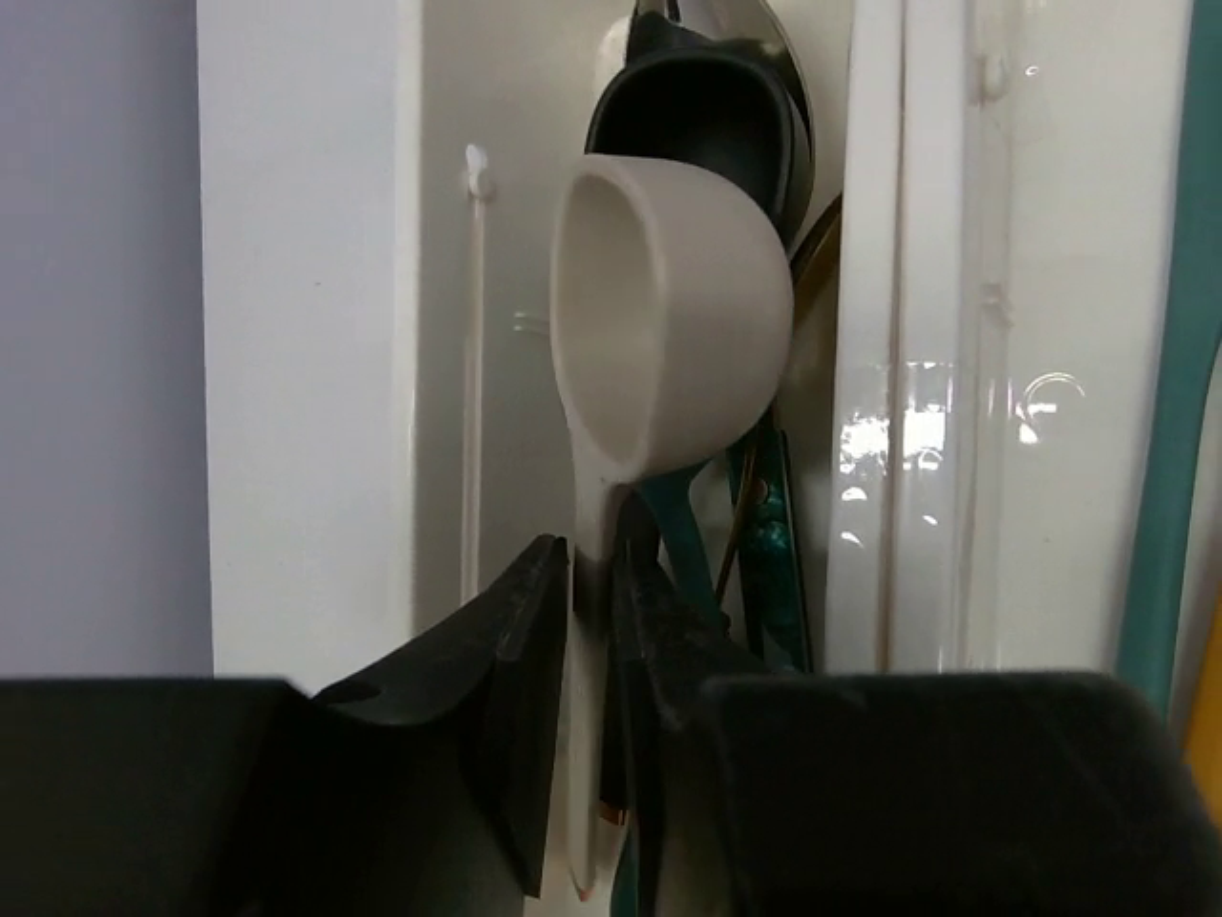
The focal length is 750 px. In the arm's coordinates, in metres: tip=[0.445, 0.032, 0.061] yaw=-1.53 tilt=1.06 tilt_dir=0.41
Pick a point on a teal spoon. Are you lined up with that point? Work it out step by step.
Teal spoon: pixel (1194, 295)
Going straight down, the gripper lands at: (587, 550)
Offset right in the image ≈ 0.102 m
Offset up in the image ≈ 0.042 m
Image right, in the arm's axes = (cos(yaw), sin(yaw)) = (cos(-1.53), sin(-1.53)) = (0.041, -0.999)
Image up, in the arm's axes = (-sin(yaw), cos(yaw)) = (0.999, 0.041)
Move = offset right * image right + offset up * image up = 0.102 * (0.041, -0.999) + 0.042 * (0.999, 0.041) = (0.046, -0.100) m
Goal = tip + move = (0.445, 0.032) + (0.046, -0.100) = (0.491, -0.068) m
Length of the move = sqrt(0.046^2 + (-0.100)^2) = 0.110 m
Lined up (within 0.02 m)? 0.110 >= 0.02, so no
